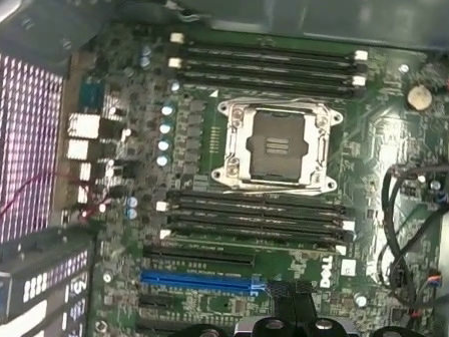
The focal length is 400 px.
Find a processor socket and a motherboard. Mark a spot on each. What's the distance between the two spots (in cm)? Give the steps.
Processor socket: pixel (277, 139), depth ~ 33.1 cm
Motherboard: pixel (230, 154), depth ~ 33.0 cm
Difference in the image plane ~ 4.1 cm
Depth difference = 33.1 - 33.0 = 0.1 cm
Total distance = sqrt(difference in the image plane**2 + depth difference**2) = sqrt(4.1**2 + 0.1**2) = 4.1 cm
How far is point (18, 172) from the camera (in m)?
0.251
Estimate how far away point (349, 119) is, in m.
0.334
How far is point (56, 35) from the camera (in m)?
0.250
